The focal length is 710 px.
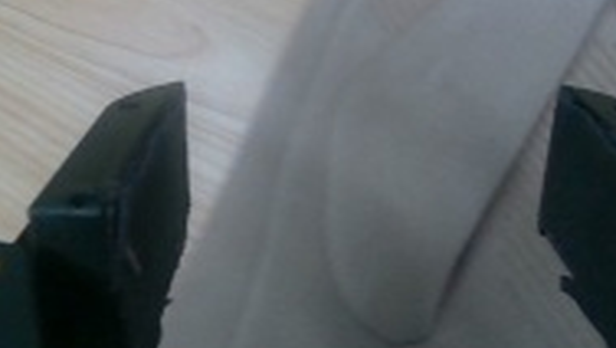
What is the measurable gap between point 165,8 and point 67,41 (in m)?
0.027

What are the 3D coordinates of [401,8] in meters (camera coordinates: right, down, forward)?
(0.022, -0.040, 0.168)

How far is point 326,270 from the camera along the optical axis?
5.97 inches

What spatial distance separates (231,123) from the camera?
0.172 m

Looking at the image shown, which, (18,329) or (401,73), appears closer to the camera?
(18,329)

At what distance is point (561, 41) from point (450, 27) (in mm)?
24

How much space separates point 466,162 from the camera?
5.75 inches

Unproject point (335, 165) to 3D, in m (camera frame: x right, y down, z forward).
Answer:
(0.006, -0.002, 0.156)

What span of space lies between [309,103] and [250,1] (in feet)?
0.123

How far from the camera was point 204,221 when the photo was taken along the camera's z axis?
0.532 ft

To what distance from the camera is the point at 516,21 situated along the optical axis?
0.155 m

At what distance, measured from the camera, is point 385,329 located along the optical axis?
0.139m

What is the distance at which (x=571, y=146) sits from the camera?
9.2cm

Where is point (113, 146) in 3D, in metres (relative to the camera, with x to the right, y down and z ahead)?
(-0.023, -0.003, 0.082)

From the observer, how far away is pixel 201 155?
16.9 cm

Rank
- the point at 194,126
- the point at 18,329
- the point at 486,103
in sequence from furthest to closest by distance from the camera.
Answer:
the point at 194,126 → the point at 486,103 → the point at 18,329

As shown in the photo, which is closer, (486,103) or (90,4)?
(486,103)

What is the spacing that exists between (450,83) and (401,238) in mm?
35

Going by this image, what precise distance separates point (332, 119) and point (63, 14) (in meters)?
0.082

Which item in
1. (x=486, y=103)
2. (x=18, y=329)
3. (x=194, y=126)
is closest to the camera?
(x=18, y=329)

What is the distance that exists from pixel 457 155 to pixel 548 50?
33mm

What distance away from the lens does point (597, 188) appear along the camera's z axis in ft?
0.281
